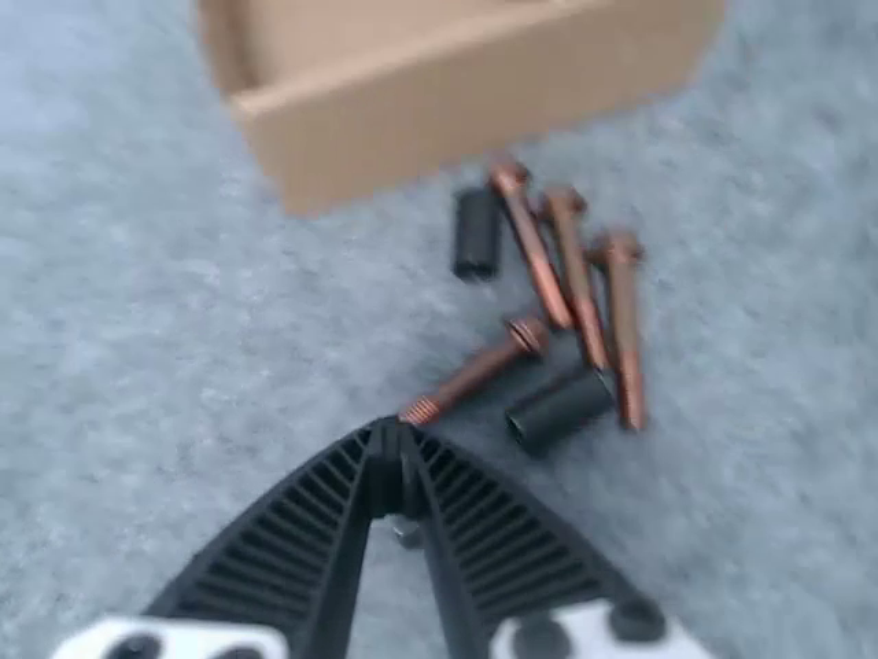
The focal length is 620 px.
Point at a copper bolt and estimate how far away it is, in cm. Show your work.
Position in the image: (511, 177)
Opposite edges: (503, 162), (570, 326)
Size in pixels = sqrt((570 - 503)^2 + (326 - 162)^2) = 177 px
Actual size ≈ 7.3 cm
Depth = focal length * actual size / size in pixels = 620 * 7.3 / 177 = 25.6 cm
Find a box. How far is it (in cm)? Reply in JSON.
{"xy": [354, 96], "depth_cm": 21.5}
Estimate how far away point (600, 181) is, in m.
0.260
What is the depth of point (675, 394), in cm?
22.2
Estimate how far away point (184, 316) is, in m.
0.253
